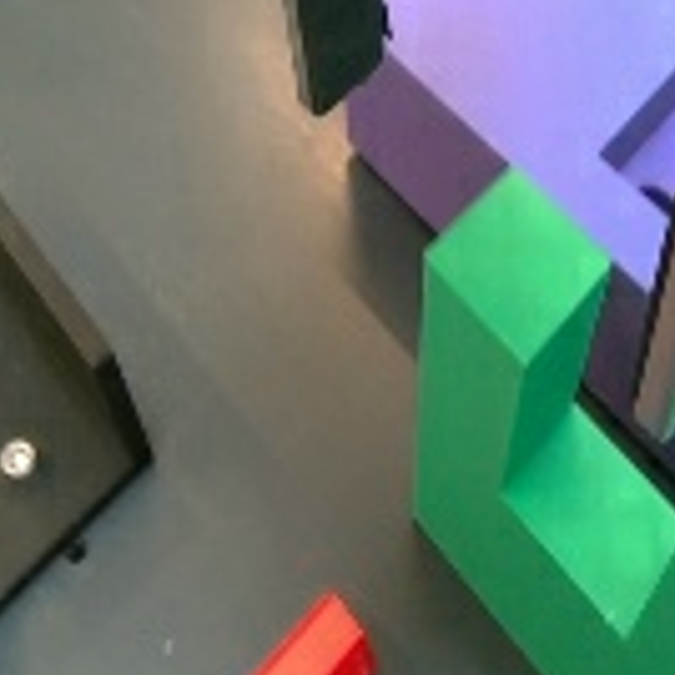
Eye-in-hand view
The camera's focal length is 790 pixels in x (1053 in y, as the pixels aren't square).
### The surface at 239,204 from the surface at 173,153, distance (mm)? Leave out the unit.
35

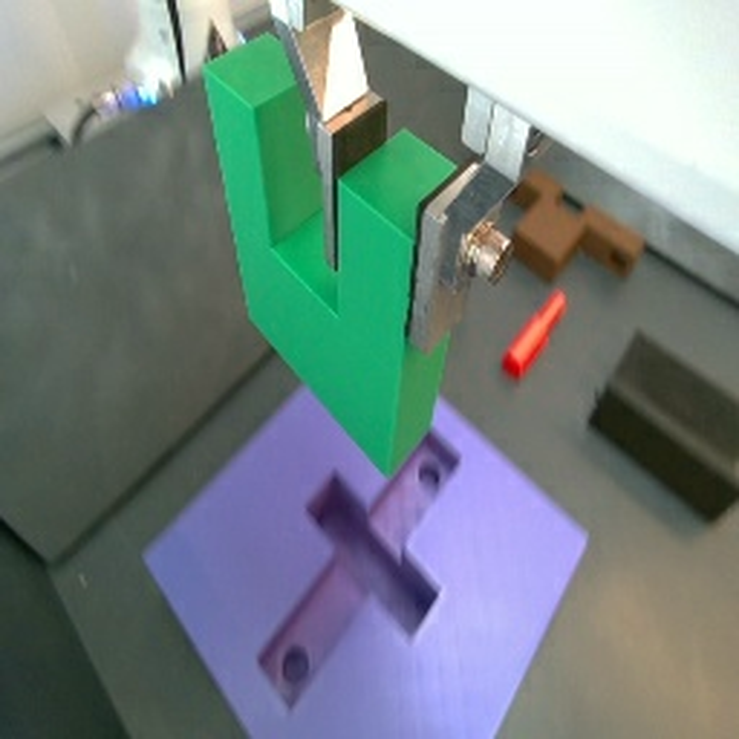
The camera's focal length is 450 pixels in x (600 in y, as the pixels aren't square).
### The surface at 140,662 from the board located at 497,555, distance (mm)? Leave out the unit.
272

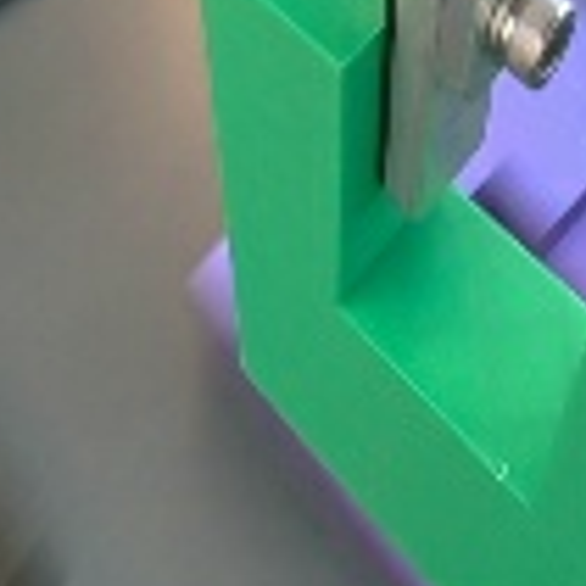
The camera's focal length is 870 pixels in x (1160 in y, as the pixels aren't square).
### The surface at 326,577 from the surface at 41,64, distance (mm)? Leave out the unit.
291

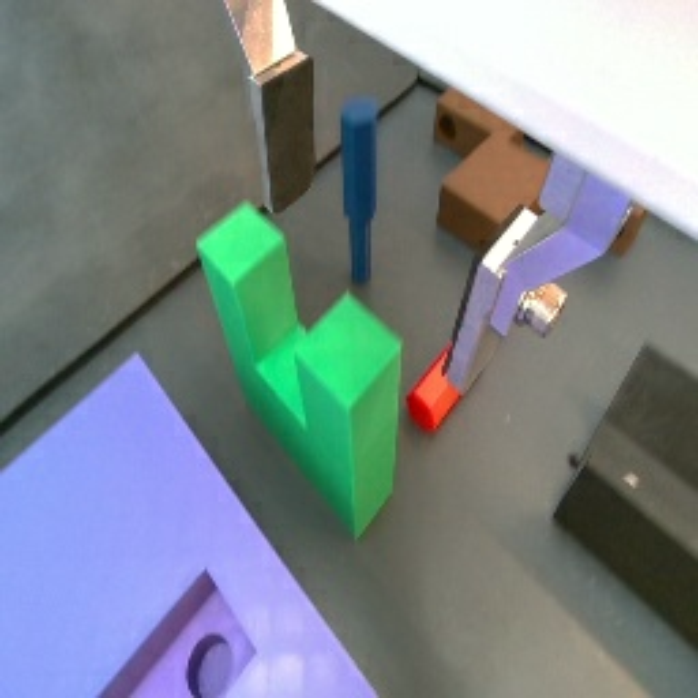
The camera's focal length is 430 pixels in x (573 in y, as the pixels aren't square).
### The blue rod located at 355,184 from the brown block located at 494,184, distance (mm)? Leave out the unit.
120

